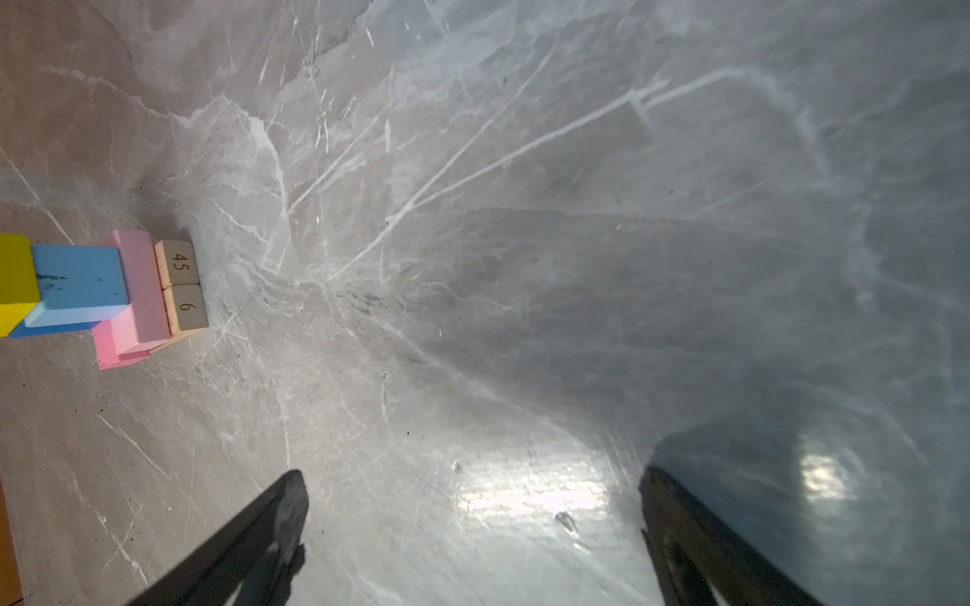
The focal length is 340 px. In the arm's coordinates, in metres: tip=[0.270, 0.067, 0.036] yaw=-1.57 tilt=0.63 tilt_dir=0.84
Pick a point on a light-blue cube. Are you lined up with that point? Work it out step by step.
Light-blue cube: at (78, 283)
Spot straight below the gripper: (505, 445)
Gap right in the image ≈ -0.201 m
Gap up in the image ≈ 0.051 m
Image right, in the arm's axes = (cos(yaw), sin(yaw)) = (cos(-1.57), sin(-1.57)) = (0.001, -1.000)
Image up, in the arm's axes = (-sin(yaw), cos(yaw)) = (1.000, 0.001)
Move = gap right × image right + gap up × image up = -0.201 × (0.001, -1.000) + 0.051 × (1.000, 0.001) = (0.051, 0.201) m
Target = tip + move = (0.270, 0.067) + (0.051, 0.201) = (0.321, 0.268) m
Length of the move = √(0.051² + 0.201²) = 0.207 m
Lined up (within 0.02 m)? 0.207 ≥ 0.02, so no
